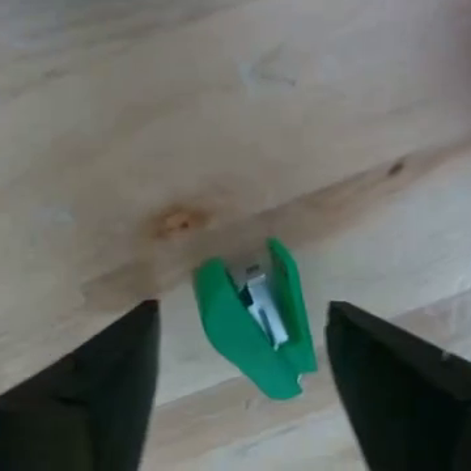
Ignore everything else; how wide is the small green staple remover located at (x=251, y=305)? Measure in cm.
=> 2.7 cm
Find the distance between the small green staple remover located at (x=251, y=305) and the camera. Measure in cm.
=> 11.2 cm
